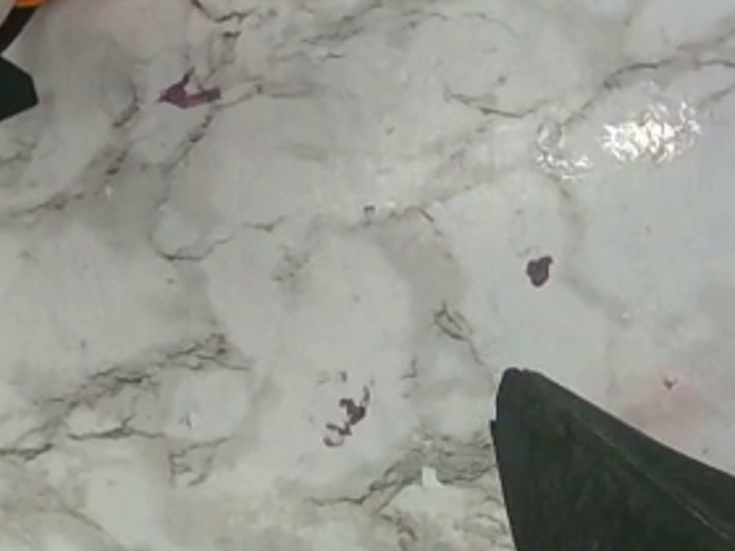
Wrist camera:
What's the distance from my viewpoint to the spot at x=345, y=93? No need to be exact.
0.35 m or so.
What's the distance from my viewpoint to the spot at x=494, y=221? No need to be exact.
0.33 m or so.
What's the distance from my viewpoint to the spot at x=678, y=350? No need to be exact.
0.31 m or so.
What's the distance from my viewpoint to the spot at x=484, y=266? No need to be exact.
0.33 m or so.
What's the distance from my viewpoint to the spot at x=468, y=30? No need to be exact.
0.34 m or so.
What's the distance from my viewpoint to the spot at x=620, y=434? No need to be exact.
0.12 m or so.
